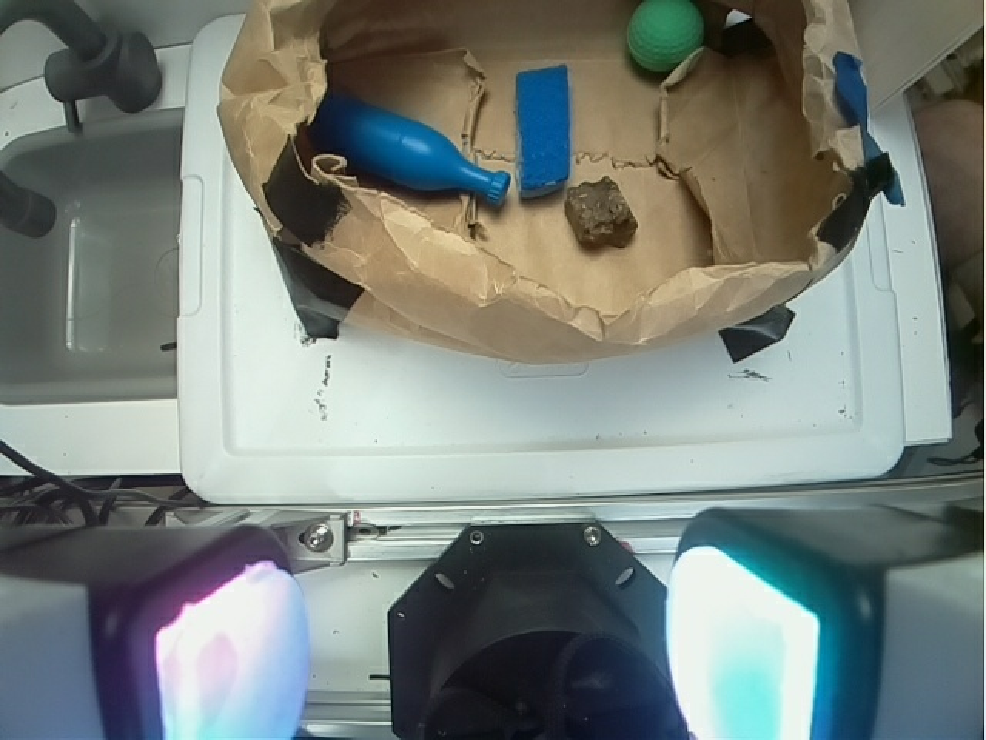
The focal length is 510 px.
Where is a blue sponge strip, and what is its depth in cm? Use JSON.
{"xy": [543, 110], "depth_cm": 26.3}
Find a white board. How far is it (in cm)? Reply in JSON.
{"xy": [539, 424], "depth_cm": 27.2}
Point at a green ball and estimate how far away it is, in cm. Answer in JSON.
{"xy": [667, 34], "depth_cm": 25.5}
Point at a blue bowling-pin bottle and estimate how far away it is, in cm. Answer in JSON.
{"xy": [402, 148], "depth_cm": 25.9}
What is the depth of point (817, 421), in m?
0.27
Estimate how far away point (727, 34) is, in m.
0.27
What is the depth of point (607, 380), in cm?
27.3
